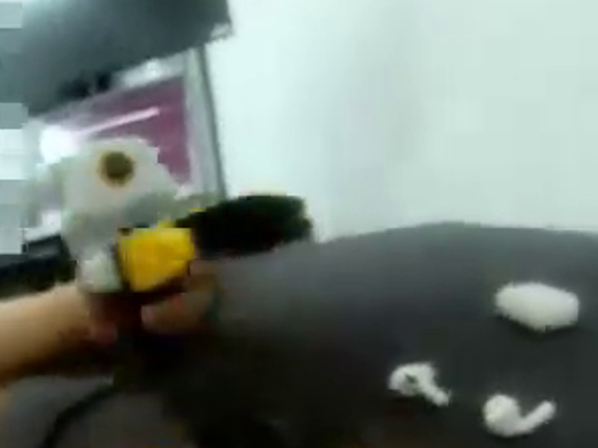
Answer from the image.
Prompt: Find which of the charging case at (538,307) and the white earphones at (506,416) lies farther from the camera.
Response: the charging case

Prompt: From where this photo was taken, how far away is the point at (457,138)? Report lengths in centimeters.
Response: 75.9 cm

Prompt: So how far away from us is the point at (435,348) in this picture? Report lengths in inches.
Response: 9.6 in

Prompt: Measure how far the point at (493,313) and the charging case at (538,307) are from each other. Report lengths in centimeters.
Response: 4.6 cm

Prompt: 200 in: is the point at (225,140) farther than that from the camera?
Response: no

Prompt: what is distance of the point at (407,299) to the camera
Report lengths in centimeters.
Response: 35.5 cm

